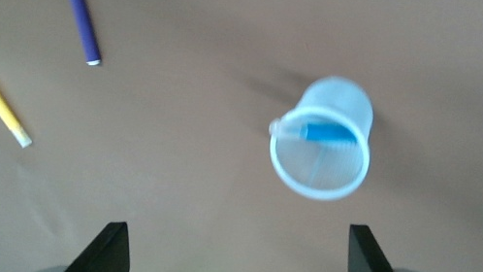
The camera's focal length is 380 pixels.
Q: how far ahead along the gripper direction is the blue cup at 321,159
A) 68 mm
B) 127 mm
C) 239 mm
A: C)
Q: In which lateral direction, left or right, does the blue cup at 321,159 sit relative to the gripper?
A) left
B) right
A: B)
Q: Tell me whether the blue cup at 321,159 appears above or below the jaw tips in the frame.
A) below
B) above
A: B)
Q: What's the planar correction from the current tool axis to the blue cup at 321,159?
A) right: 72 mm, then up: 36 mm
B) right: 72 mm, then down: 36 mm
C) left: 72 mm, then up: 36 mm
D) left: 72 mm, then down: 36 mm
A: B)
